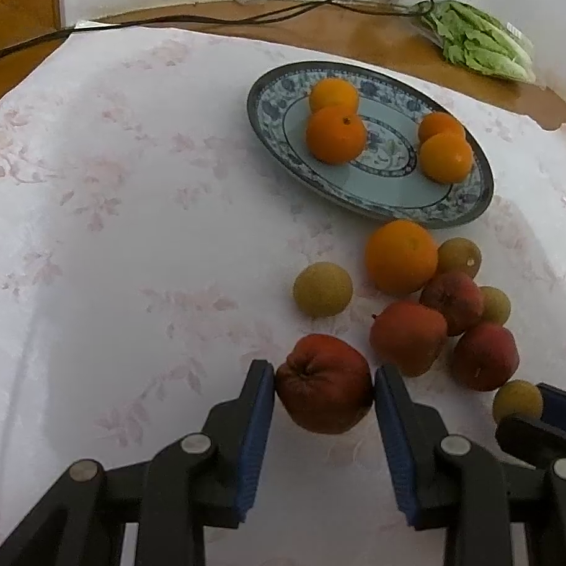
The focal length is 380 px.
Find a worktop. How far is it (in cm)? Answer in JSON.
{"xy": [58, 348], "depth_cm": 12.5}
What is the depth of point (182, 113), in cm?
22.0
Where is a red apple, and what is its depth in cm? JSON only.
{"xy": [325, 392], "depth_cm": 10.8}
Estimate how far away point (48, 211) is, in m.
0.155
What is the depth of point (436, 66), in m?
0.412
